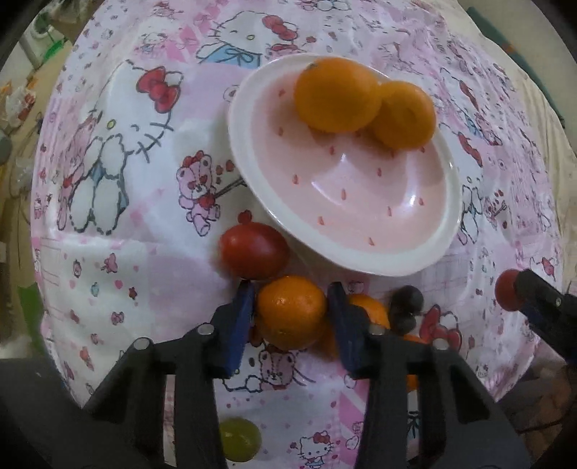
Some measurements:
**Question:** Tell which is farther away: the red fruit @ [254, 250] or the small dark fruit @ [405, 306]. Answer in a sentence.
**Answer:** The small dark fruit is further away.

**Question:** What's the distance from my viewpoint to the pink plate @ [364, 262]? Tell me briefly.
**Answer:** 11.9 cm or so.

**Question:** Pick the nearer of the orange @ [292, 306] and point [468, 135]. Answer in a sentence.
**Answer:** The orange @ [292, 306] is the nearer one.

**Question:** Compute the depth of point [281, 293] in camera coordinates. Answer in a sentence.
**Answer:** The camera is 10.5 cm from point [281, 293].

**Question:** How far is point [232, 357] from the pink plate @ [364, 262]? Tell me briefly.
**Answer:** ~8.5 cm

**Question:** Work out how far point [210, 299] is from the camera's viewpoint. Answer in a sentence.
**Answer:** Point [210, 299] sits about 11.7 cm away.

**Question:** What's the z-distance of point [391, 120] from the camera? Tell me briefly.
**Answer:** Depth: 14.2 cm.

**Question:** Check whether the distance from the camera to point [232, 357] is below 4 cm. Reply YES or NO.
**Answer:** NO.

